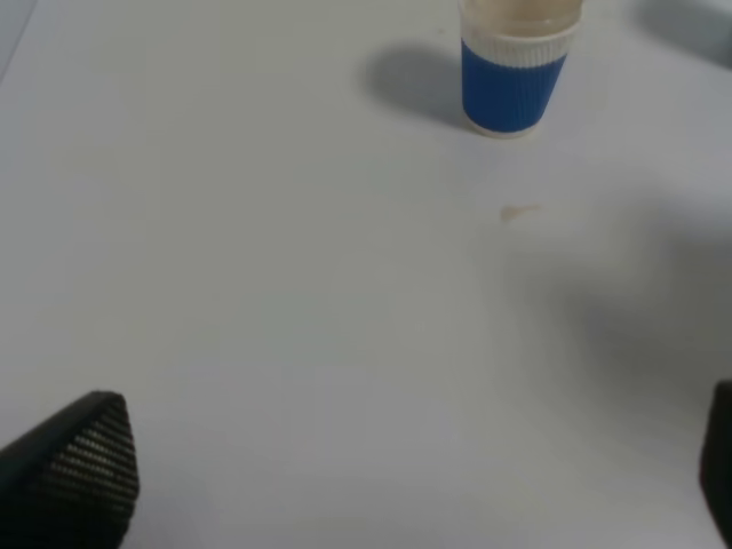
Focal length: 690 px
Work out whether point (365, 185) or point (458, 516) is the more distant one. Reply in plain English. Looking at point (365, 185) and point (458, 516), the one further back is point (365, 185).
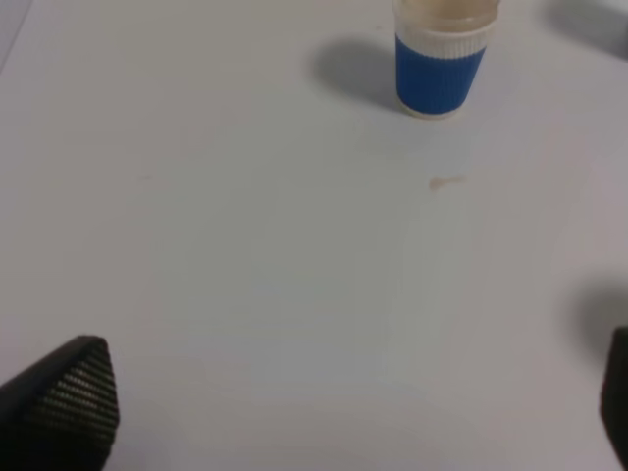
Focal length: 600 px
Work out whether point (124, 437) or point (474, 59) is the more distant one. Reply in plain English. Looking at point (124, 437) and point (474, 59), the one further back is point (474, 59).
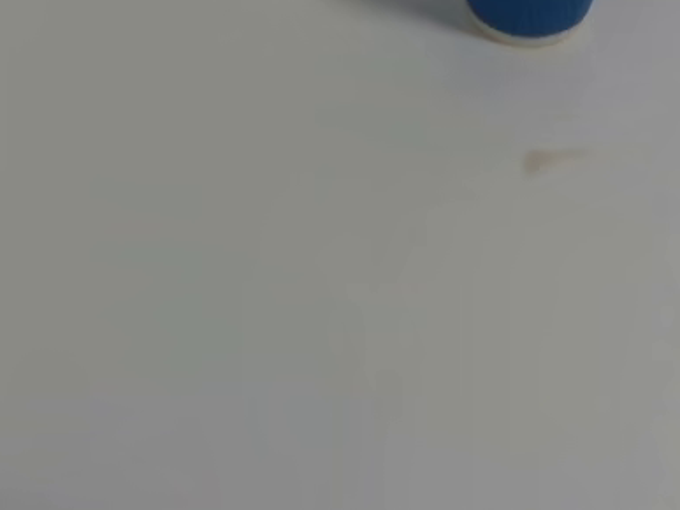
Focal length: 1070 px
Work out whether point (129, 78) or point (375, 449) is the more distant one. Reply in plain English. Looking at point (129, 78) and point (375, 449), the one further back is point (129, 78).
